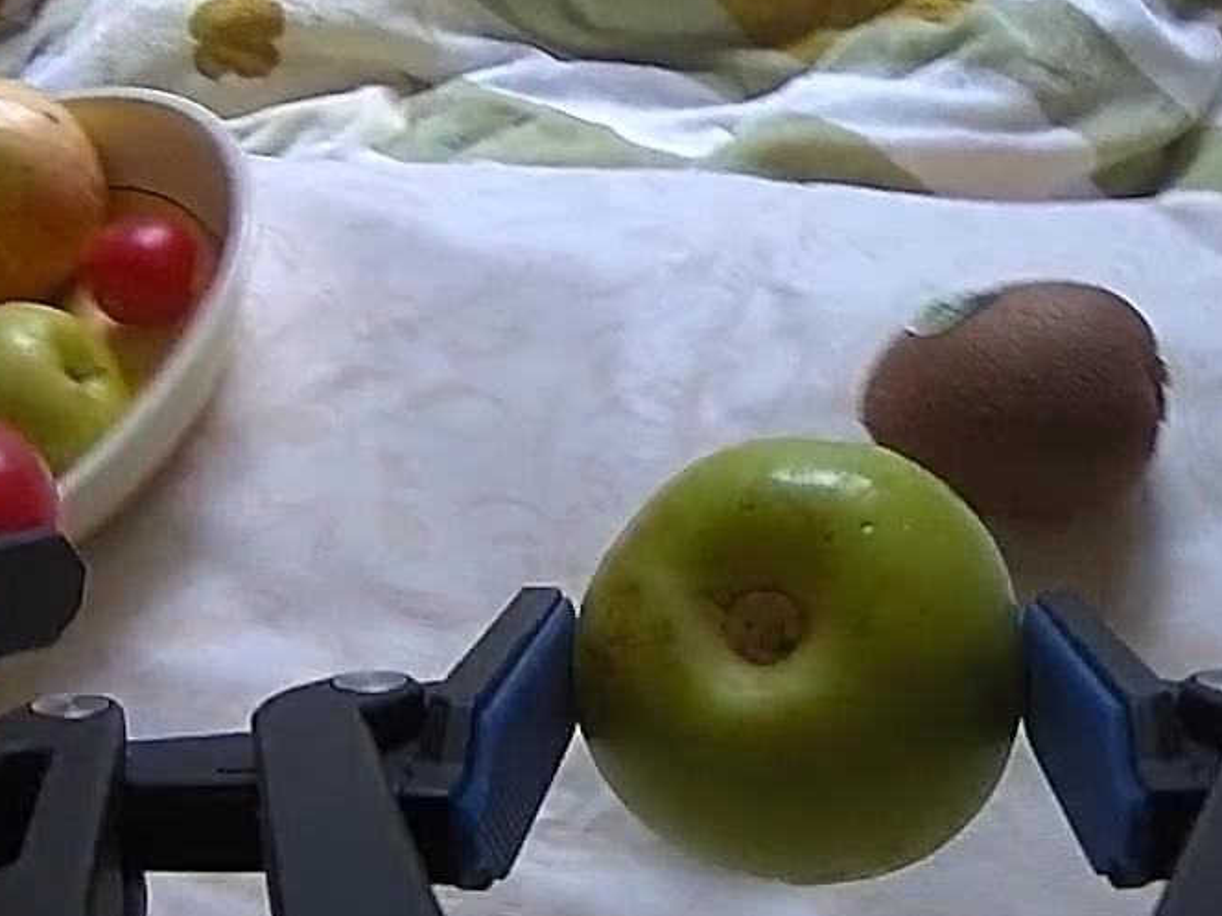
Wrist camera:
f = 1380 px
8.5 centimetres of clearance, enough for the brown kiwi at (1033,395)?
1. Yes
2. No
1.
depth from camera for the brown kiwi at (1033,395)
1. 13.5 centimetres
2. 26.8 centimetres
2.
